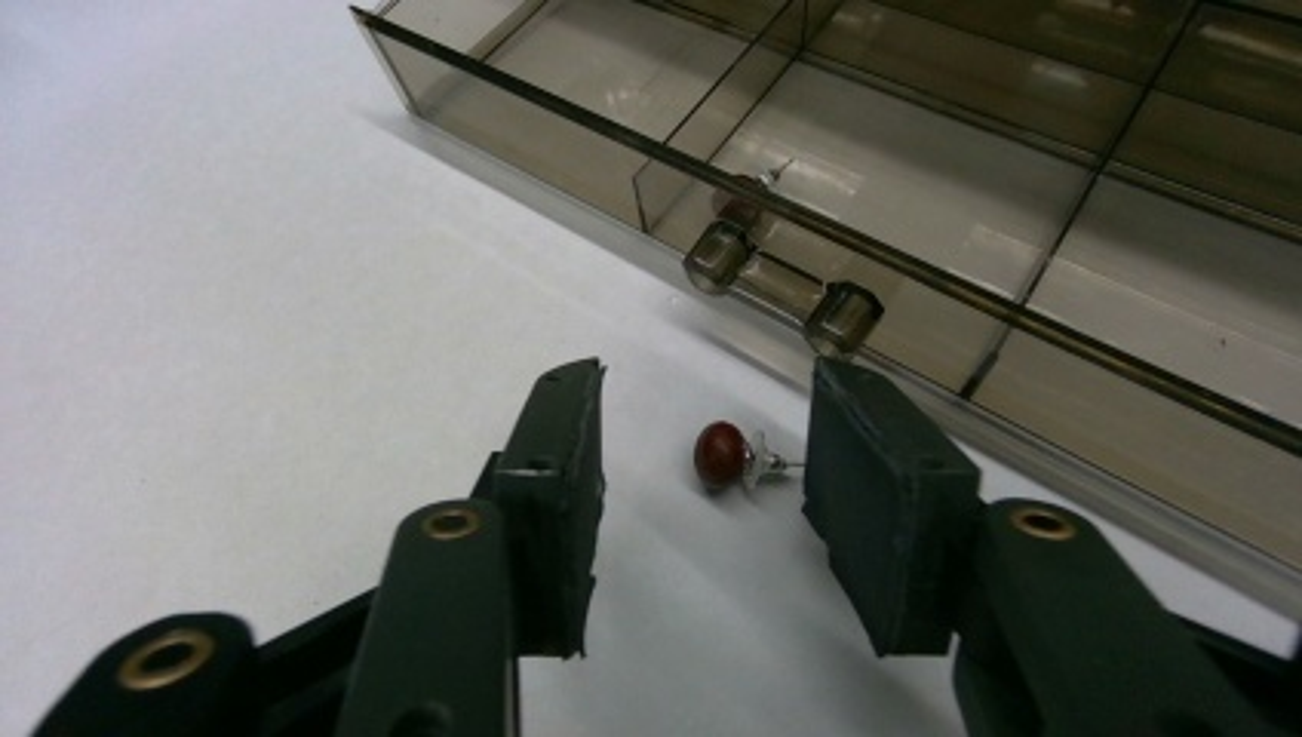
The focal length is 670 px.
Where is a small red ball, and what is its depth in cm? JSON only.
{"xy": [720, 443], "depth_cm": 11.1}
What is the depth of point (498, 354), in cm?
13.6
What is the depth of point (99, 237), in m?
0.17
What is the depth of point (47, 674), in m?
0.12
